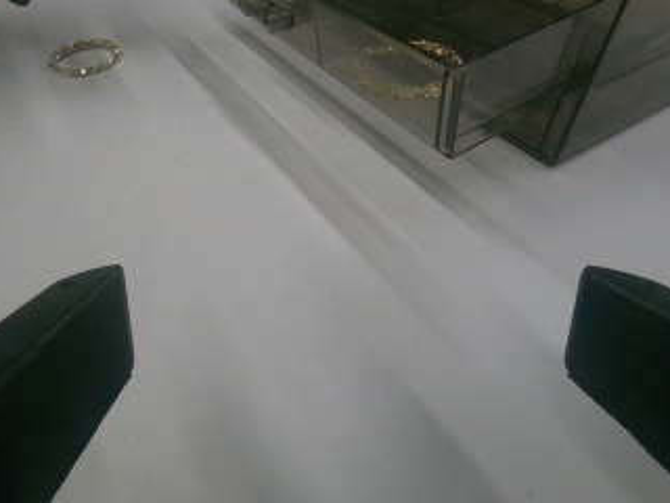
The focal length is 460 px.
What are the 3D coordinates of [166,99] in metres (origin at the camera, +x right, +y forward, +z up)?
(-0.093, 0.243, 0.083)

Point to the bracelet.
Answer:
[82,55]

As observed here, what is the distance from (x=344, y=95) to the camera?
243 mm

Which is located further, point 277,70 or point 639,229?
point 277,70

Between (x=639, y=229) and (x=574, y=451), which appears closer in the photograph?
(x=574, y=451)

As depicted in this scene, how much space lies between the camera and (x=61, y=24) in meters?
0.314

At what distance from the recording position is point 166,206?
185 mm

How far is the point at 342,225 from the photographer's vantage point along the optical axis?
179 millimetres

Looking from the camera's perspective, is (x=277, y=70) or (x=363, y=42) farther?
(x=277, y=70)

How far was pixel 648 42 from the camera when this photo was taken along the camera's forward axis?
0.592 ft

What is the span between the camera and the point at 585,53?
0.550 feet

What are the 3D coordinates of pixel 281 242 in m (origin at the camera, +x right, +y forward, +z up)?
(-0.021, 0.172, 0.004)

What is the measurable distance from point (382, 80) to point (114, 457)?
146 millimetres

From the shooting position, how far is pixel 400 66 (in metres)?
0.149

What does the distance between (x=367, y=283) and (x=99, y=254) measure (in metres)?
0.102

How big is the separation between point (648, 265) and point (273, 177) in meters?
0.144

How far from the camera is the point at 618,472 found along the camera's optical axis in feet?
0.393

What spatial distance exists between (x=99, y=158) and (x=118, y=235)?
0.057m
